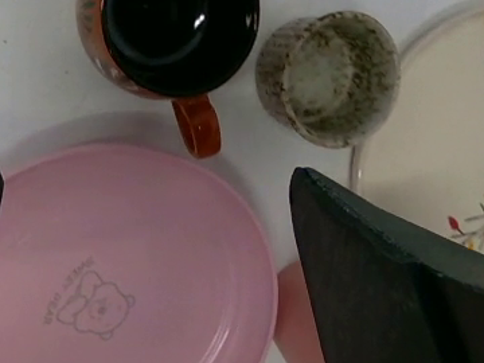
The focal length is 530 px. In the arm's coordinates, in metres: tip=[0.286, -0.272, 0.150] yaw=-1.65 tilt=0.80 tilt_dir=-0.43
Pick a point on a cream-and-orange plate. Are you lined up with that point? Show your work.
Cream-and-orange plate: pixel (481, 156)
Spot straight below the gripper: (70, 113)
Gap right in the image ≈ 0.272 m
Gap up in the image ≈ -0.038 m
Image right, in the arm's axes = (cos(yaw), sin(yaw)) = (cos(-1.65), sin(-1.65)) = (-0.079, -0.997)
Image up, in the arm's axes = (-sin(yaw), cos(yaw)) = (0.997, -0.079)
Move = gap right * image right + gap up * image up = 0.272 * (-0.079, -0.997) + (-0.038) * (0.997, -0.079) = (-0.059, -0.268) m
Goal = tip + move = (0.286, -0.272) + (-0.059, -0.268) = (0.227, -0.540) m
Length of the move = sqrt((-0.059)^2 + (-0.268)^2) = 0.274 m
Lined up (within 0.02 m)? 0.274 >= 0.02, so no
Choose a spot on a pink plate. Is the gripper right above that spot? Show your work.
Pink plate: pixel (123, 317)
Spot straight below the gripper: (70, 113)
Gap right in the image ≈ 0.028 m
Gap up in the image ≈ -0.119 m
Image right, in the arm's axes = (cos(yaw), sin(yaw)) = (cos(-1.65), sin(-1.65)) = (-0.079, -0.997)
Image up, in the arm's axes = (-sin(yaw), cos(yaw)) = (0.997, -0.079)
Move = gap right * image right + gap up * image up = 0.028 * (-0.079, -0.997) + (-0.119) * (0.997, -0.079) = (-0.121, -0.019) m
Goal = tip + move = (0.286, -0.272) + (-0.121, -0.019) = (0.165, -0.291) m
Length of the move = sqrt((-0.121)^2 + (-0.019)^2) = 0.122 m
Lined up (within 0.02 m)? 0.122 >= 0.02, so no
